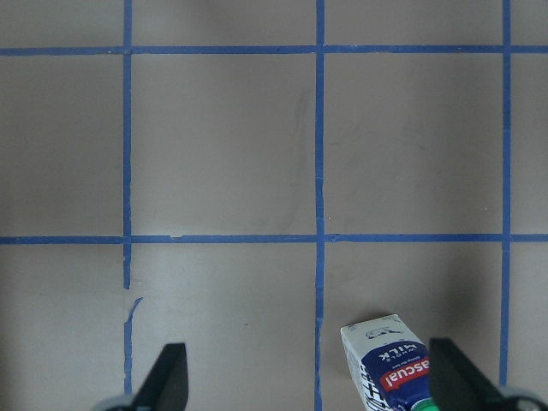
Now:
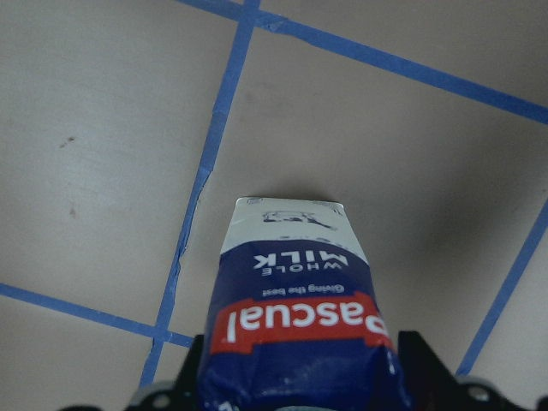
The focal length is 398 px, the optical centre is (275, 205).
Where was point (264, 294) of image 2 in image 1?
[393, 368]
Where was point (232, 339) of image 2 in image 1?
[391, 385]
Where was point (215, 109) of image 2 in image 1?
[316, 286]
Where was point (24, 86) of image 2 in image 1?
[218, 304]
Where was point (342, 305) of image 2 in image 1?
[421, 362]
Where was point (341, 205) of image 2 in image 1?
[396, 315]
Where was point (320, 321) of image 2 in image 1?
[417, 370]
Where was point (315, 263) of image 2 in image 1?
[404, 351]
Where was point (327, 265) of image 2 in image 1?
[409, 350]
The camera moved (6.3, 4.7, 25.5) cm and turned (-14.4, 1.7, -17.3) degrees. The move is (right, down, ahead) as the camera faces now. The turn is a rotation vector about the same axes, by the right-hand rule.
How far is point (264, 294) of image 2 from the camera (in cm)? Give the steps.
In image 1: (393, 368)
Lens distortion: small
With the camera's turn undone = (393, 368) rotated by (14.4, -1.7, 17.3) degrees = (337, 284)
Disparity in x = 337 − 264 = 73 px
Pixels from centre = 337 − 275 = 62 px
Depth = (focal length × move right − pixels from centre × move ahead) / disparity = (398 × 6.3 − 62 × 25.5) / 73 = (2507.4 − 1581) / 73 = 926.4 / 73 = 12.7 cm
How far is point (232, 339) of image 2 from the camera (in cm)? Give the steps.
In image 1: (391, 385)
Lens distortion: small
With the camera's turn undone = (391, 385) rotated by (14.4, -1.7, 17.3) degrees = (330, 297)
Disparity in x = 330 − 232 = 98 px
Pixels from centre = 330 − 275 = 55 px
Depth = (focal length × move right − pixels from centre × move ahead) / disparity = (398 × 6.3 − 55 × 25.5) / 98 = (2507.4 − 1402.5) / 98 = 1104.9 / 98 = 11.3 cm
